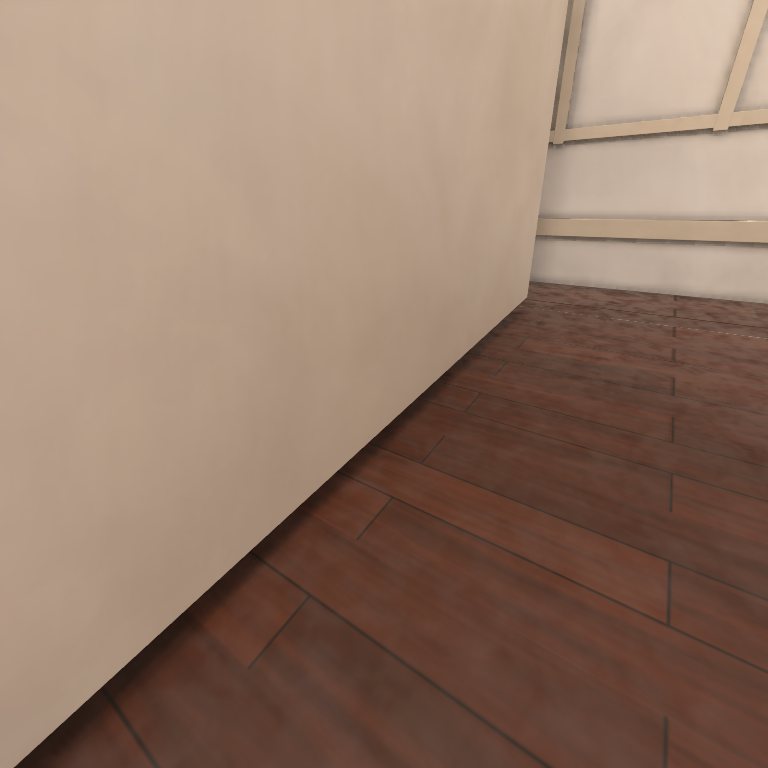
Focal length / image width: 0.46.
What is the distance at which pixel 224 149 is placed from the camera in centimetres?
30.5

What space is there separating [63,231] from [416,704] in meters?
0.470

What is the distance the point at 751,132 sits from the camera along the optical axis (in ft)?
3.557

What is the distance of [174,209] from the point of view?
285 mm

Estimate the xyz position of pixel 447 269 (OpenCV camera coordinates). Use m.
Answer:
(0.119, -0.214, 0.700)

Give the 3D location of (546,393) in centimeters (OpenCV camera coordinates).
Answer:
(35.2, 2.1, 81.0)

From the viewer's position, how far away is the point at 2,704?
0.881 ft

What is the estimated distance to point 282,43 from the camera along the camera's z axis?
0.325 m

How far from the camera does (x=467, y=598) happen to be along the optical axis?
1.415ft

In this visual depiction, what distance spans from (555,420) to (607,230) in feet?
3.318

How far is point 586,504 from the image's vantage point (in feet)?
1.776

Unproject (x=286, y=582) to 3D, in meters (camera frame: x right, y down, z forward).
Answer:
(-0.120, 0.244, 0.459)

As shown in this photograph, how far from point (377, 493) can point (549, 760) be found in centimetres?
33.9

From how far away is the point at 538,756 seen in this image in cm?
31.3

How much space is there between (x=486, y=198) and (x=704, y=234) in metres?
0.947

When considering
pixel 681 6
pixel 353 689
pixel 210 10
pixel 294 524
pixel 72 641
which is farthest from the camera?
pixel 681 6

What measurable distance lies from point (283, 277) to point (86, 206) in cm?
17.0

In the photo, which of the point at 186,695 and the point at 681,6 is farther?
the point at 681,6

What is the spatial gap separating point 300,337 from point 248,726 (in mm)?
376

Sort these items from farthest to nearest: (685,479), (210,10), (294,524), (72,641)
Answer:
(685,479)
(294,524)
(72,641)
(210,10)

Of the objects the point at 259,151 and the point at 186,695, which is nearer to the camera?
the point at 259,151

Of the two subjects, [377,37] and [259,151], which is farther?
[377,37]

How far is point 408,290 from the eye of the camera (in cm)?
60.0
